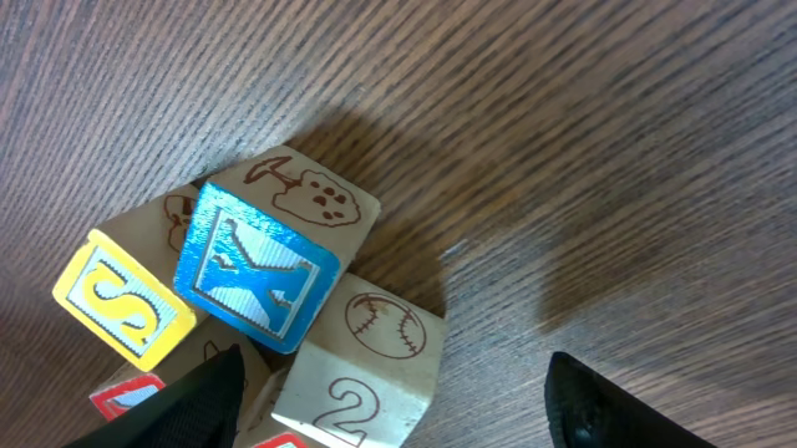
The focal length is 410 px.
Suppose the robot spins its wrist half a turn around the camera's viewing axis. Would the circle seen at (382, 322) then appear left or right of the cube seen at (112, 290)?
left
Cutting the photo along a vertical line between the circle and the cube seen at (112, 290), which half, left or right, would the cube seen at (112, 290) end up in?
left
